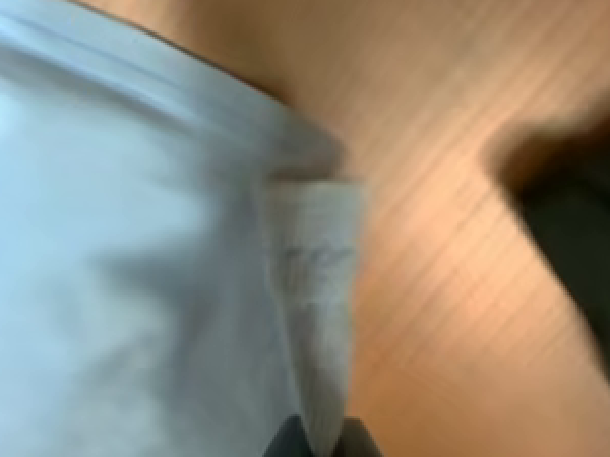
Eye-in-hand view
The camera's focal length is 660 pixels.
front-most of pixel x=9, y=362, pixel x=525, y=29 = pixel x=525, y=29
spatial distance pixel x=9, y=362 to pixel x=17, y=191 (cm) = 6.2
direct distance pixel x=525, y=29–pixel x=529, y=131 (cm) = 3.1
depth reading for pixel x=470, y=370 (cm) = 23.9
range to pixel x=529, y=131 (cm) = 19.1
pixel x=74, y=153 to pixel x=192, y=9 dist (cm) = 5.1
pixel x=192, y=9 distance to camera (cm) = 16.6
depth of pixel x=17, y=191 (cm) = 18.6
